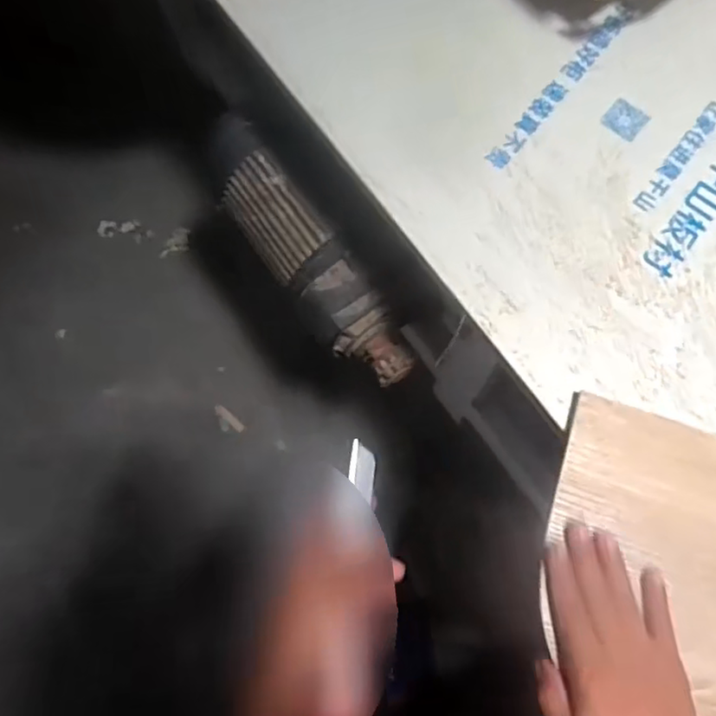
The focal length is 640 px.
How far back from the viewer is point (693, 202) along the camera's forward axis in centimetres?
53.6

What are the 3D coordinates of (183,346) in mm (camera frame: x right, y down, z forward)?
(-395, -26, 1467)

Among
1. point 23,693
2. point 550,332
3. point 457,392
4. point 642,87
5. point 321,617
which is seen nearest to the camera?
point 321,617

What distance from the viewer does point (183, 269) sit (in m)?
1.470

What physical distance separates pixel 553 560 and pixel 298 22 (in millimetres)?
534

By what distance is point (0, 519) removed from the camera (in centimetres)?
132.7

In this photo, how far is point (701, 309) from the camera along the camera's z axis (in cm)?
50.9

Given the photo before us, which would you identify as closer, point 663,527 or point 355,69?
point 663,527

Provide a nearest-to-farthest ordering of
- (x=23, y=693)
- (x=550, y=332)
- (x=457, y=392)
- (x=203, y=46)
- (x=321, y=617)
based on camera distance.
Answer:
1. (x=321, y=617)
2. (x=550, y=332)
3. (x=457, y=392)
4. (x=203, y=46)
5. (x=23, y=693)

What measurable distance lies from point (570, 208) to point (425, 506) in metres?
0.790

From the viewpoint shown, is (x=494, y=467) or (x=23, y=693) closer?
(x=494, y=467)

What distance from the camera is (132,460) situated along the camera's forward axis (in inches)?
50.45

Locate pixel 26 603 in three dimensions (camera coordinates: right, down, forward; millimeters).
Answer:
(-689, 510, 1358)

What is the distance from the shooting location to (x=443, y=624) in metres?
1.141

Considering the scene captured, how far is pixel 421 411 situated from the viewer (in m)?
1.228

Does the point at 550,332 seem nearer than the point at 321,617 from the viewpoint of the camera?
No

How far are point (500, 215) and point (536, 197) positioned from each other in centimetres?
3.5

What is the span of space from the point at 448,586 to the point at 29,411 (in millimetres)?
946

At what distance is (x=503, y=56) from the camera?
583mm

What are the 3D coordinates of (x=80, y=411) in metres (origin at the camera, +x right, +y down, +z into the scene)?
(-0.612, 0.119, 1.437)

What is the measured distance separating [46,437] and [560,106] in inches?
49.33

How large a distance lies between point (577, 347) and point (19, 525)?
4.165ft

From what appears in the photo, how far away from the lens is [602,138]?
0.557 metres
